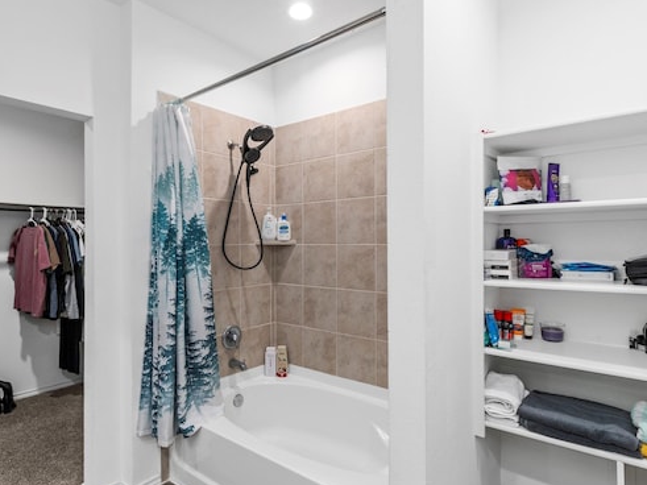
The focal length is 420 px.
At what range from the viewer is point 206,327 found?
2158 millimetres

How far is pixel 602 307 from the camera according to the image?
5.69ft

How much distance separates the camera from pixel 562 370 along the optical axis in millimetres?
1829

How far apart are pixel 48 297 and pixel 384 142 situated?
9.56 ft

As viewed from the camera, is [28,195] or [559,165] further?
[28,195]

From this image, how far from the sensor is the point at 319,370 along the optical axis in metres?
2.70

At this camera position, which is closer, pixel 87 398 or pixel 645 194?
pixel 645 194

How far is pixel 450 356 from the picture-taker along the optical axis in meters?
1.46

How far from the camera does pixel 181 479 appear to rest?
2.21 meters

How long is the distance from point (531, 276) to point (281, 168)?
1.75 meters

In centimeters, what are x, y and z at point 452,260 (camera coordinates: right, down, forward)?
(45, 6, 148)

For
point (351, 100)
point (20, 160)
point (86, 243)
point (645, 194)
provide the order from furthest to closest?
1. point (20, 160)
2. point (351, 100)
3. point (86, 243)
4. point (645, 194)

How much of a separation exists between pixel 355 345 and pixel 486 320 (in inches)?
39.7

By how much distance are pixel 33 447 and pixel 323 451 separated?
1.88 meters

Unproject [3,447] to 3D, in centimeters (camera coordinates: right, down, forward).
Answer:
(-208, 133, 260)

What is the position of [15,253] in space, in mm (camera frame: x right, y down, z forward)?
(-2538, 94, 3344)

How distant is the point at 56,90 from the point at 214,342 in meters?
1.46

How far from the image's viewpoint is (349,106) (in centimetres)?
256

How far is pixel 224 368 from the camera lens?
2.57m

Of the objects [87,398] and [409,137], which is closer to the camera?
[409,137]

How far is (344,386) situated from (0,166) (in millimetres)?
3200

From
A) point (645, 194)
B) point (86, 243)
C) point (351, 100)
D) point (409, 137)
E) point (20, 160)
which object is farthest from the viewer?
point (20, 160)

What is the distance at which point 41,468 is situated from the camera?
2.34m
